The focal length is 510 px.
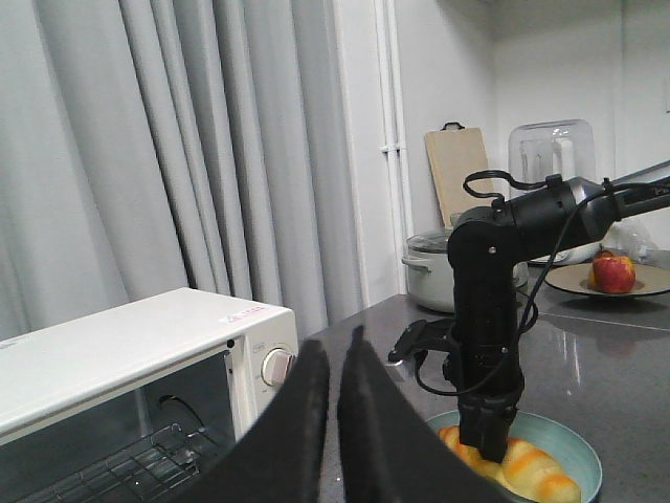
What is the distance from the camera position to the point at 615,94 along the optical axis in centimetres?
142.3

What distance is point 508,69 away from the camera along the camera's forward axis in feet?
5.251

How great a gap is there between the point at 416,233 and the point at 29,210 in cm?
85.4

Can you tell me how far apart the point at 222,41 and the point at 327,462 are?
692mm

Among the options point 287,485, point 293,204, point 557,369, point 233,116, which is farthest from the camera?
point 293,204

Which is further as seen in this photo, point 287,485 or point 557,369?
point 557,369

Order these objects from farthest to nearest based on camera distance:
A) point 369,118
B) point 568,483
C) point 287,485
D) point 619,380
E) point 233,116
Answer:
point 369,118, point 233,116, point 619,380, point 568,483, point 287,485

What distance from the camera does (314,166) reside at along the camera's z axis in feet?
3.485

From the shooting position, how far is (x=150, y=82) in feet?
2.568

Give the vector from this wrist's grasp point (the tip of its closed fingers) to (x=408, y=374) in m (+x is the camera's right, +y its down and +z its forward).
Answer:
(0.074, 0.112, 0.407)

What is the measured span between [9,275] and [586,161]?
1315mm

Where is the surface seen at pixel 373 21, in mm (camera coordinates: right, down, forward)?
(84, -468, 1162)

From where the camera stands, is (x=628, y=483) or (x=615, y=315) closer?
(x=628, y=483)

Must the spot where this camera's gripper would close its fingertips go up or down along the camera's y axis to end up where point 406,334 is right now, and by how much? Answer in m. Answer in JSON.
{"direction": "down", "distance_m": 0.078}

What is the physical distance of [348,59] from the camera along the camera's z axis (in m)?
1.110

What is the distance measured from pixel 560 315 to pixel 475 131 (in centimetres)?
69.6

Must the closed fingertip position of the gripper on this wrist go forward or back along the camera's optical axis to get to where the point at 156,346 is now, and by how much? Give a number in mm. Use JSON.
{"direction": "forward", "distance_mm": 329}

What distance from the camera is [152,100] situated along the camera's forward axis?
2.587ft

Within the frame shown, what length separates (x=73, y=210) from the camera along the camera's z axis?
0.676 meters

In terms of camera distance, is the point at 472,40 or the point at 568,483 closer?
the point at 568,483

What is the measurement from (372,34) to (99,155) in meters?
0.675

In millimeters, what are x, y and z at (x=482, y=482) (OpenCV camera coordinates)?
(19, 32, 66)

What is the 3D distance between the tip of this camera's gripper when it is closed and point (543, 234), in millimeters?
359

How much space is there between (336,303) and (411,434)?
104.1 cm

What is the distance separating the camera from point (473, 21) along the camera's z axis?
149.8cm

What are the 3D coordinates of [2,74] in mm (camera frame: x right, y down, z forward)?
(-406, -189, 634)

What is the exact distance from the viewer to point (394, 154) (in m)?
1.202
